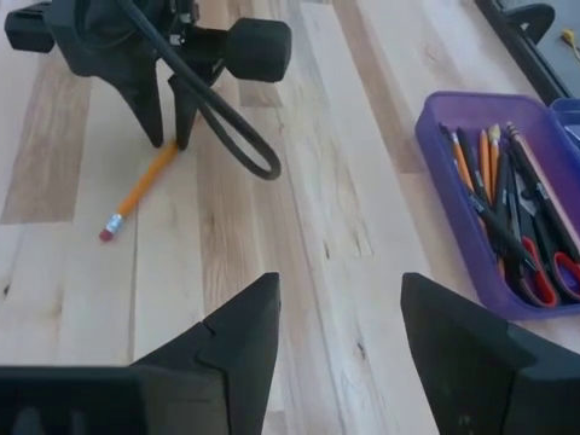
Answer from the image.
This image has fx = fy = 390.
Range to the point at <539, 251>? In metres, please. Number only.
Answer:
0.324
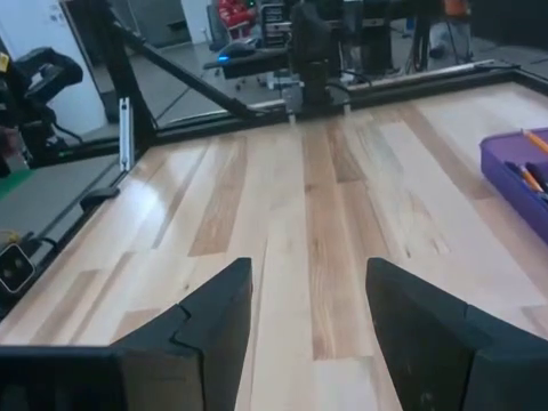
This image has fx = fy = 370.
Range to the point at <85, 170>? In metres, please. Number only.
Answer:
0.748
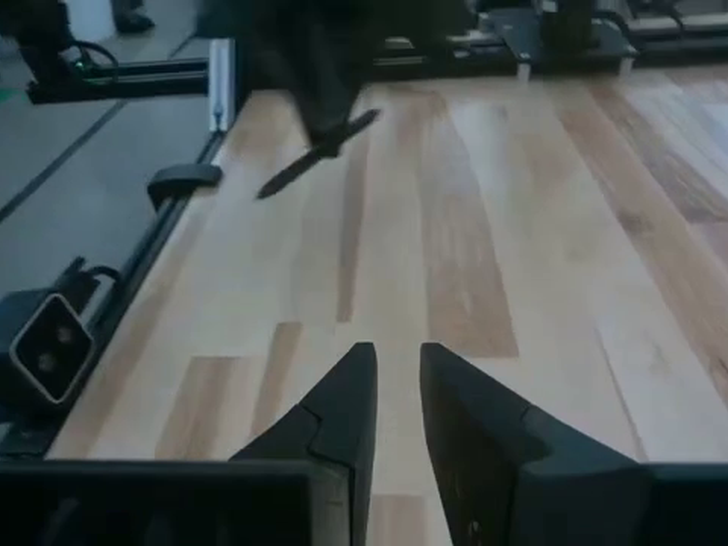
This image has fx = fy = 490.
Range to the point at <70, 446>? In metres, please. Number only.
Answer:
0.232
